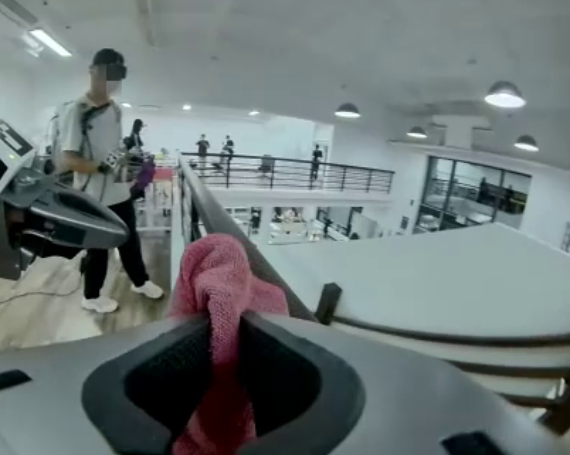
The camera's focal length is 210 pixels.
More than 3 metres between the camera and the spot at 382,143? Answer yes or no.
Yes
Is it the spot at 349,58 or the spot at 115,319 that's farther from the camera? Tell me briefly.
Farther: the spot at 349,58
What is the depth value of the spot at 118,20 in m? Tell me briefly.
Approximately 2.03 metres.
